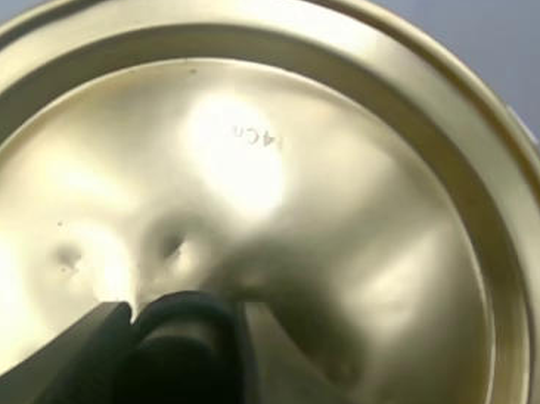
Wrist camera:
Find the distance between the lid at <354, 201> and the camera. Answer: about 14 centimeters
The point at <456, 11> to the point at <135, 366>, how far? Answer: about 44 centimeters
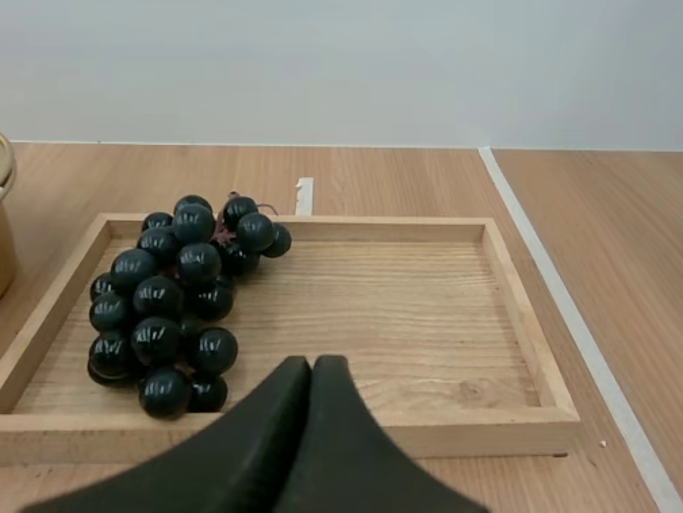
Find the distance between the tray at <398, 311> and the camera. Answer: about 30 centimeters
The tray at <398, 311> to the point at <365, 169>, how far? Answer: about 18 centimeters
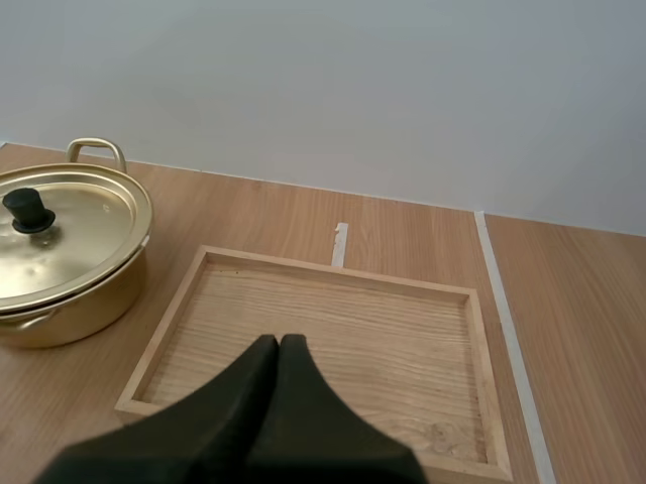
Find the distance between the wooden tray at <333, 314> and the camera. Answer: about 34 centimeters
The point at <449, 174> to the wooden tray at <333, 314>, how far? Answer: about 23 centimeters
